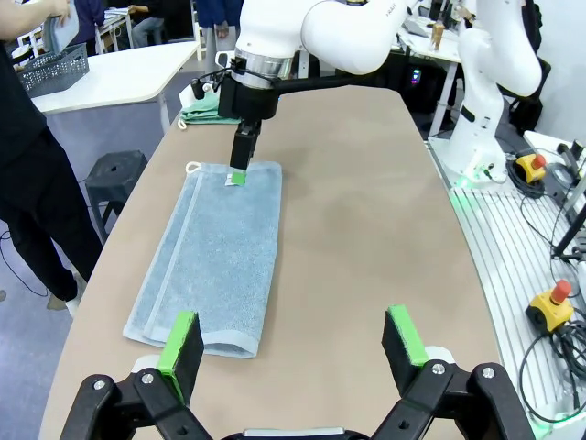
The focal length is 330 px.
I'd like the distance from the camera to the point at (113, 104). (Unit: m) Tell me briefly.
The camera is separated from the point at (113, 104) by 0.897 m.
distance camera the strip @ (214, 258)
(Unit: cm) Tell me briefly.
The distance between the lens and the strip @ (214, 258) is 47.6 cm.
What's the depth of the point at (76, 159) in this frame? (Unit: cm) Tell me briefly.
The camera is separated from the point at (76, 159) by 208.6 cm.
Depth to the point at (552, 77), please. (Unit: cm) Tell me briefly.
The camera is separated from the point at (552, 77) by 192.7 cm.
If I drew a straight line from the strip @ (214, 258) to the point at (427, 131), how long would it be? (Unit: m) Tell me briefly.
The real-world distance between the strip @ (214, 258) and the point at (427, 131) is approximately 2.179 m.
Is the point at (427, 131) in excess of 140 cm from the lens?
yes
